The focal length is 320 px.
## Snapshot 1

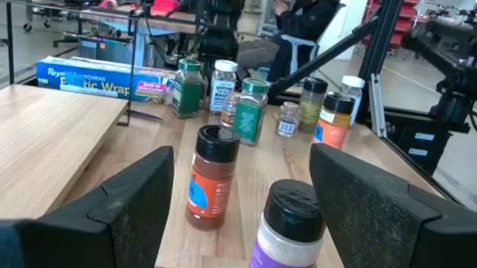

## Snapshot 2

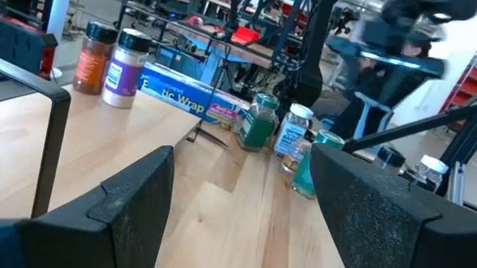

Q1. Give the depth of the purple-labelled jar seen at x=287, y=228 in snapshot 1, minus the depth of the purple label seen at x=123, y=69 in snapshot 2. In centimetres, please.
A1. -24.2 cm

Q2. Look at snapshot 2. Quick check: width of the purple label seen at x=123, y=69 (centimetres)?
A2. approximately 4.3 cm

